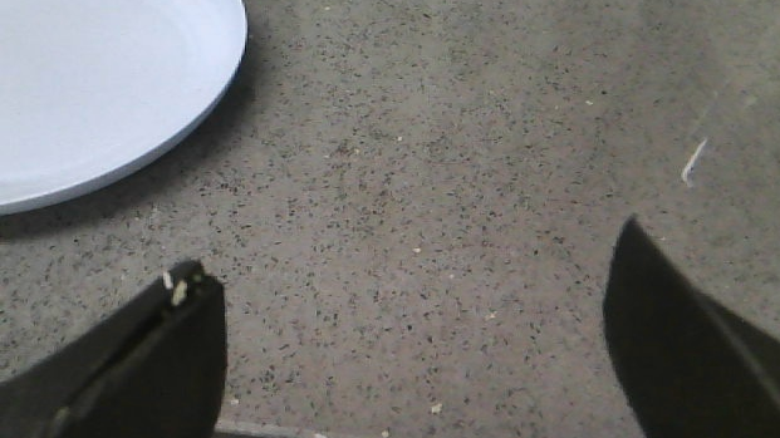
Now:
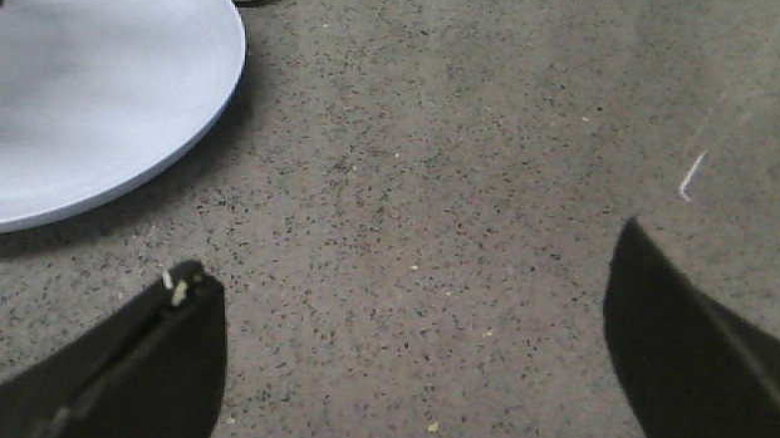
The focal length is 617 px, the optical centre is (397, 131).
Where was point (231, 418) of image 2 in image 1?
[235, 399]
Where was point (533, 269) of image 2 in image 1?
[536, 252]
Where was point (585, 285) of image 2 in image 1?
[589, 268]
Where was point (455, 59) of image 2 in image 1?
[458, 42]
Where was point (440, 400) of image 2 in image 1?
[443, 382]
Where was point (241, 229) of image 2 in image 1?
[244, 211]
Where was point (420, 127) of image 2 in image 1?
[422, 110]
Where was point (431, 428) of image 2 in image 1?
[434, 409]
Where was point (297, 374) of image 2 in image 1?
[300, 355]
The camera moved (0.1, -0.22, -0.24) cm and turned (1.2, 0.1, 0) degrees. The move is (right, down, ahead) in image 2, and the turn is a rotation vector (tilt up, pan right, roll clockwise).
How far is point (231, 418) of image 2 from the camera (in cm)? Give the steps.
In image 1: (235, 399)
Lens distortion: small
With the camera's turn undone = (235, 399) rotated by (-1.2, -0.1, 0) degrees = (232, 415)
Shift in y = 415 - 418 = -3 px, too small to triangulate
Depth ≈ 24.4 cm
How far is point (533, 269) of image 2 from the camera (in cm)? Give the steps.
In image 1: (536, 252)
Lens distortion: small
With the camera's turn undone = (536, 252) rotated by (-1.2, -0.1, 0) degrees = (535, 265)
Shift in y = 265 - 269 = -4 px, too small to triangulate
Depth ≈ 30.2 cm
